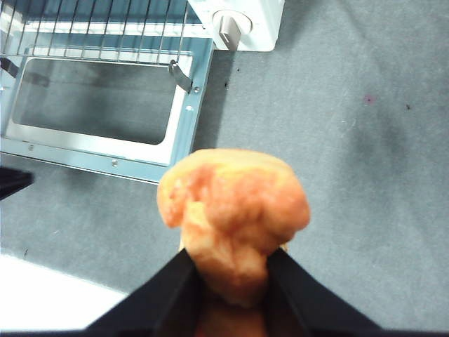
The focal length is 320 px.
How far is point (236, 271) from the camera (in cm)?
8.8
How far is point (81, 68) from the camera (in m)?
0.43
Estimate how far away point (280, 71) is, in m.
0.35
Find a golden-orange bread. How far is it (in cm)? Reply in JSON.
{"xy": [237, 201], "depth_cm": 8.6}
